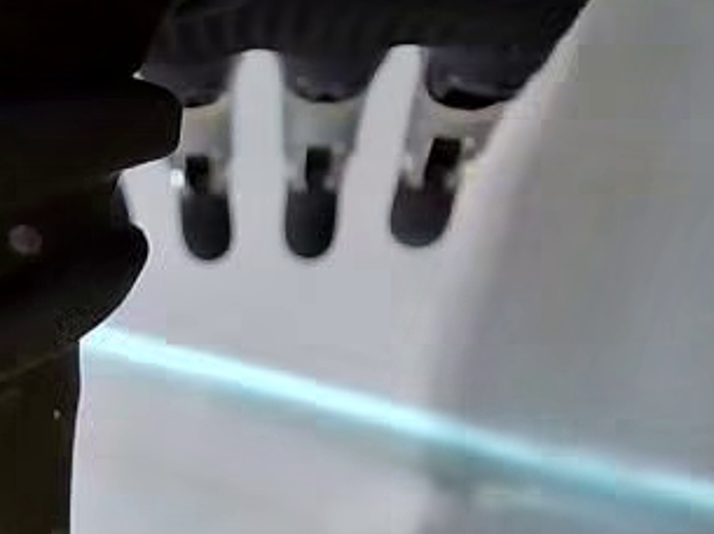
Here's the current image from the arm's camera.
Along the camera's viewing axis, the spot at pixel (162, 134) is 7 centimeters out.
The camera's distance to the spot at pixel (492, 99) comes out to 14 centimeters.
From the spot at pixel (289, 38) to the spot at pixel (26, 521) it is 7 centimeters.
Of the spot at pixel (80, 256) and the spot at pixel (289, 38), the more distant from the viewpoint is the spot at pixel (289, 38).
